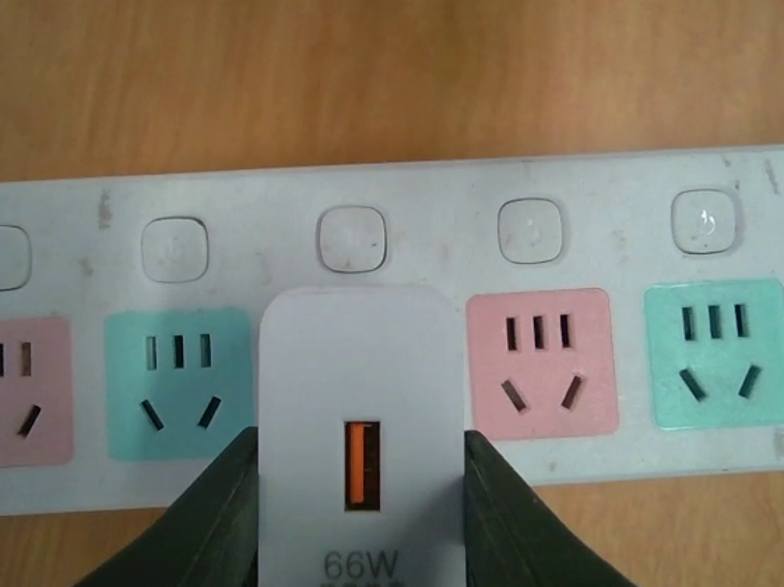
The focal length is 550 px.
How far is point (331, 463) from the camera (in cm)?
7.5
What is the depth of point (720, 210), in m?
0.128
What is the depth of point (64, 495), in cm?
12.4
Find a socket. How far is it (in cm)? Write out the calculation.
Pixel: (179, 366)
Edges: (176, 311), (182, 457)
Size in the image = sqrt((182 - 176)**2 + (457 - 311)**2) = 146 px
Physical size ~ 3.3 cm
Distance from the camera = focal length * physical size / size in the image = 550 * 3.3 / 146 = 12.4 cm
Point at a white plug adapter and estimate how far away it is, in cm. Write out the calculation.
Pixel: (359, 364)
Edges: (259, 445), (463, 445)
Size in the image = 463 - 259 = 204 px
Physical size ~ 2.8 cm
Distance from the camera = focal length * physical size / size in the image = 550 * 2.8 / 204 = 7.5 cm
